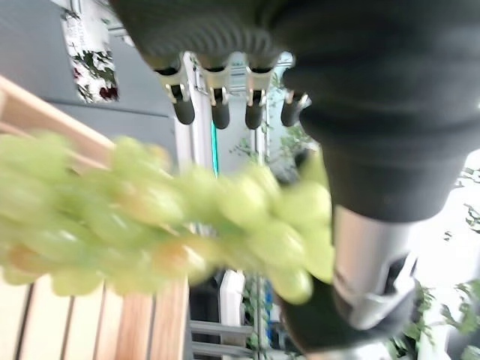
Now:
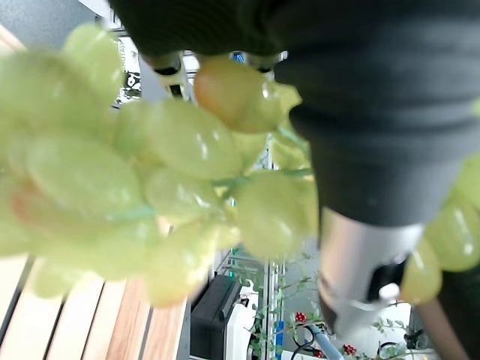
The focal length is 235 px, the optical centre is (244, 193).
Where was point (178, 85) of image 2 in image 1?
on the gripper
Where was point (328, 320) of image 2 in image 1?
on the gripper
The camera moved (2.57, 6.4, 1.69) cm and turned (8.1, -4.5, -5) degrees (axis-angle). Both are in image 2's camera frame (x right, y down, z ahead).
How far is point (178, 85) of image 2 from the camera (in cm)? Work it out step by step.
Same point in image 1: it moves with the camera, so can't triangulate
Depth by eye ≈ 12.5 cm
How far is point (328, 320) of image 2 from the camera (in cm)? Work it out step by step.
Same point in image 1: it moves with the camera, so can't triangulate
Depth by eye ≈ 8.9 cm
